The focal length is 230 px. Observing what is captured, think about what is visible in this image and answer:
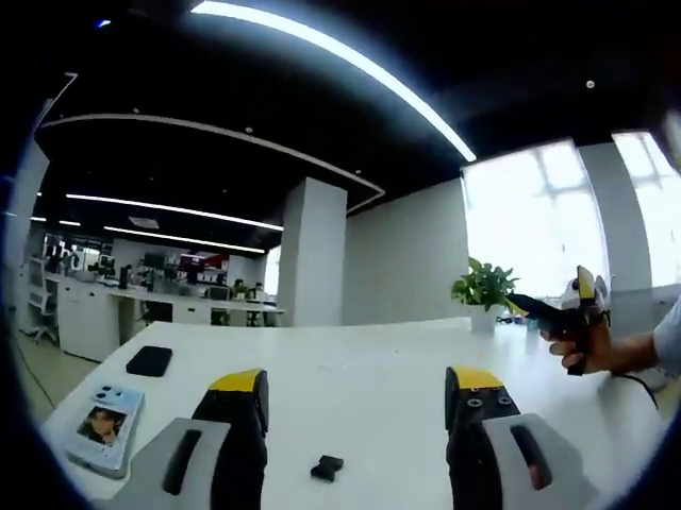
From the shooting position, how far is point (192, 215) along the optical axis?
4.264 m

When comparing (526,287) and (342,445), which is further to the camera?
(526,287)

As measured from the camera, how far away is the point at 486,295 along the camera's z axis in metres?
0.926

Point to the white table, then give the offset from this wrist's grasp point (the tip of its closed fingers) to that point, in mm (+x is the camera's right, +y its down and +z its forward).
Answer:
(362, 367), offset (29, 165, 333)

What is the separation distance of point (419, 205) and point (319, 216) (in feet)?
4.734

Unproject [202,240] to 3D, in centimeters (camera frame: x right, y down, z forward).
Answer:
(-380.6, -71.2, 489.3)

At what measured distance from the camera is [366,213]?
12.930ft

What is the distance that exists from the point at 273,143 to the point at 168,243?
4459 mm

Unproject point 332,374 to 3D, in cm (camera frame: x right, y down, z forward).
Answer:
(-3.4, 20.5, 39.9)

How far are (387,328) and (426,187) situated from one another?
101.75 inches

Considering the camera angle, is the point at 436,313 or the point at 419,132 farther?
the point at 436,313

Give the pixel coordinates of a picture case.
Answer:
(102, 425)

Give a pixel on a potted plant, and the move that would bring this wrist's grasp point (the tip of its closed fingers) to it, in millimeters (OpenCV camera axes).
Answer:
[484, 286], offset (658, 38, 832)

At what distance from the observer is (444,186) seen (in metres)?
2.785

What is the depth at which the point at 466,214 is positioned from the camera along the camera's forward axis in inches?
98.73

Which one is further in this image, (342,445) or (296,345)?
(296,345)

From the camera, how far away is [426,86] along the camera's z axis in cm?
154.6

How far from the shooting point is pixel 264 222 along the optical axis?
476.5 centimetres

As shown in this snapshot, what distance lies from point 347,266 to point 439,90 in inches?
125.51

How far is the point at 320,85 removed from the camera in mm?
1666
